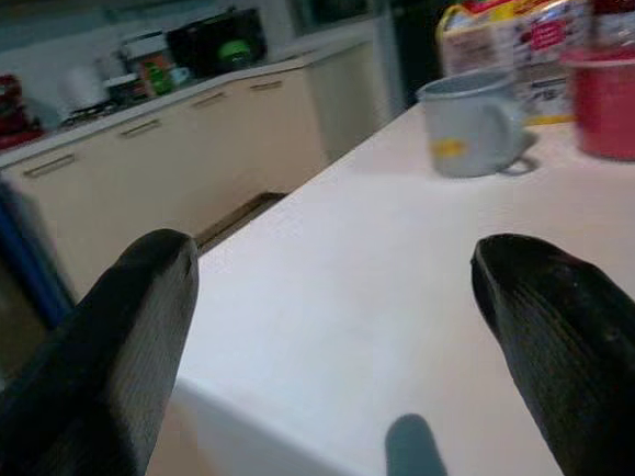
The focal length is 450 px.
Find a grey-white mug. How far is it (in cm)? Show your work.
Position in the image: (474, 116)
Endpoints: (429, 134), (522, 113)
Size in the image = √((522 − 429)² + (134 − 113)²) = 95 px
Real size ≈ 7.9 cm
Distance from the camera = focal length × real size / size in the image = 450 × 7.9 / 95 = 37.4 cm
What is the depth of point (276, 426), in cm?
21.0
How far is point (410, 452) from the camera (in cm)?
17.4
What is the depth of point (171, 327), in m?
0.084
